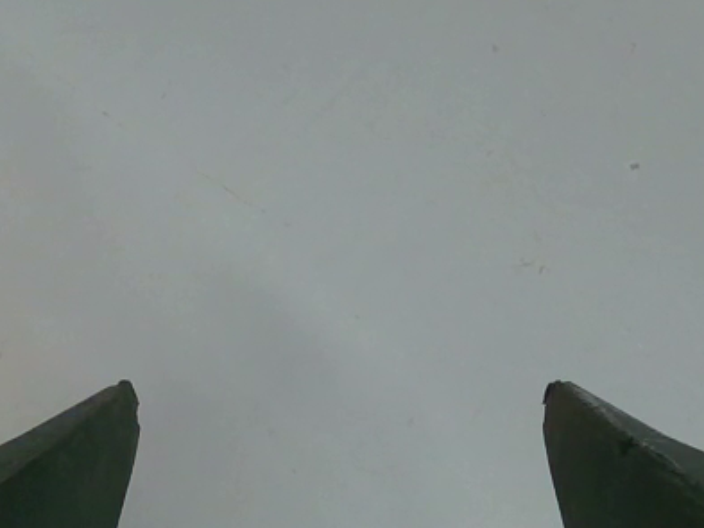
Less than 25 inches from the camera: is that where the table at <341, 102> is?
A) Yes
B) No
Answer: A) Yes
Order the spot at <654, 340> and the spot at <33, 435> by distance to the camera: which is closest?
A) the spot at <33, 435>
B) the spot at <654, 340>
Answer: A) the spot at <33, 435>
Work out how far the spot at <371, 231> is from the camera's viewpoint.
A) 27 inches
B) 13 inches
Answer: B) 13 inches
